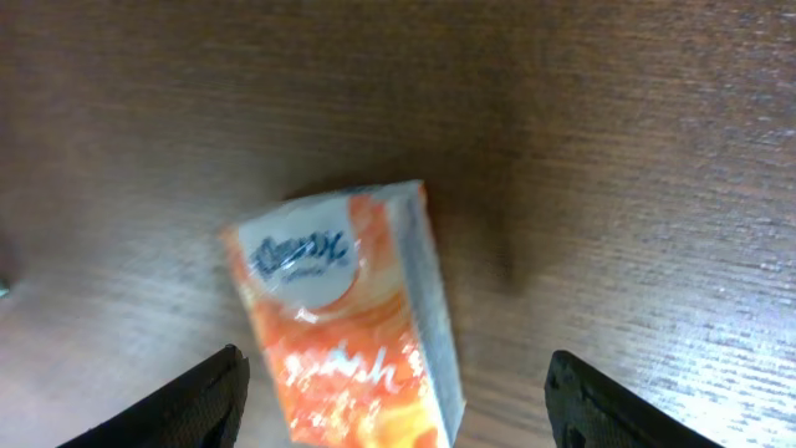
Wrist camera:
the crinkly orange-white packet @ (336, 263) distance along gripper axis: 1 cm
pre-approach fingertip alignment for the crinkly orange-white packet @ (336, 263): 1 cm left; 2 cm up
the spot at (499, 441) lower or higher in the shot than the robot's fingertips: lower
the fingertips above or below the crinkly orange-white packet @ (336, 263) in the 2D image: below
